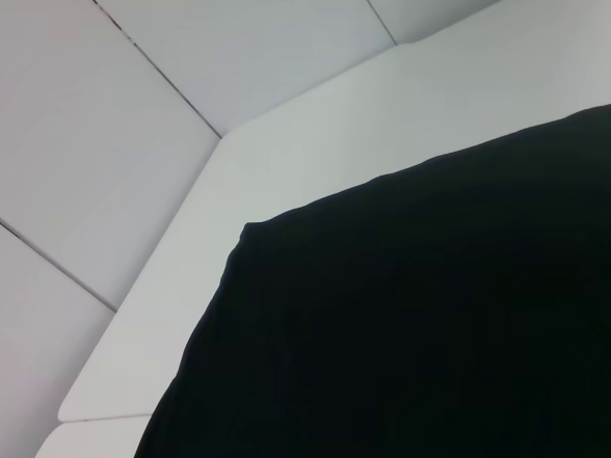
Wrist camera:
| the surface at column 285, row 43 camera depth | 97 centimeters |
| estimated depth of the surface at column 86, row 276 | 94 centimeters |
| depth gap the surface at column 127, row 99 vs the surface at column 426, row 305 | 53 centimeters |
